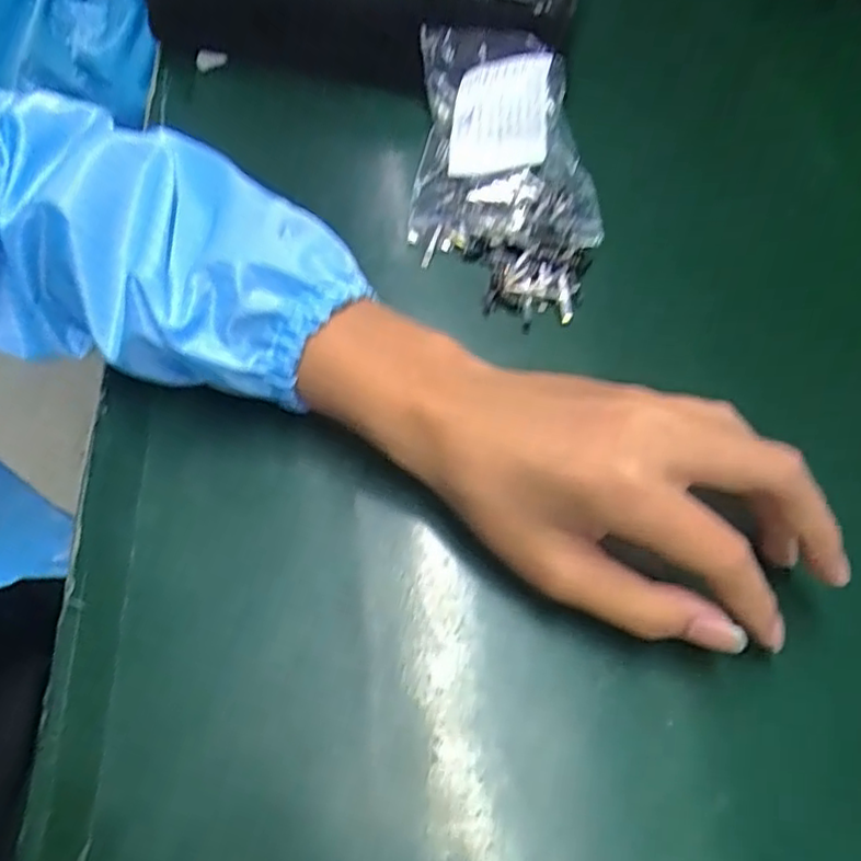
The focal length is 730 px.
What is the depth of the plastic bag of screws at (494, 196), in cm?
37.5
